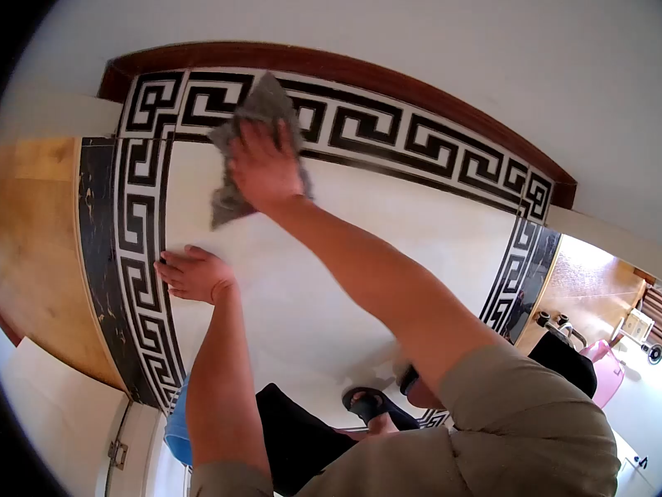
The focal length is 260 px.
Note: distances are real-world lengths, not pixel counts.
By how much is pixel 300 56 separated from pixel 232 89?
0.427 feet

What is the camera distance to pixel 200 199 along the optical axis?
1.299 feet

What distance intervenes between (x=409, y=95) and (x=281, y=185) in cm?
26.9

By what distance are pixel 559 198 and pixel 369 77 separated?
62.7cm

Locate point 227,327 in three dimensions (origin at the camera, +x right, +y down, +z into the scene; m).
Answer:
(-0.153, 0.115, 0.337)

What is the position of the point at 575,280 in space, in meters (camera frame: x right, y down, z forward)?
(1.028, 0.150, 0.696)

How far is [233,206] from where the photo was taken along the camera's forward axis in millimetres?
419

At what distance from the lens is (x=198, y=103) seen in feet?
1.12

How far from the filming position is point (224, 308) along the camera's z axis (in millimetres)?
369

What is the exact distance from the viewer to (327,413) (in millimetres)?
648

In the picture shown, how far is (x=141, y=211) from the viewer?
391 mm

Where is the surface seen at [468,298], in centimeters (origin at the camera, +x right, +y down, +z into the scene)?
(38.8, 14.8, 64.3)

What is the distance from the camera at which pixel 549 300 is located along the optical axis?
704 millimetres

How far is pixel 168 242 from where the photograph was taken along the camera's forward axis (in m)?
0.42

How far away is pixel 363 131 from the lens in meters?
0.40
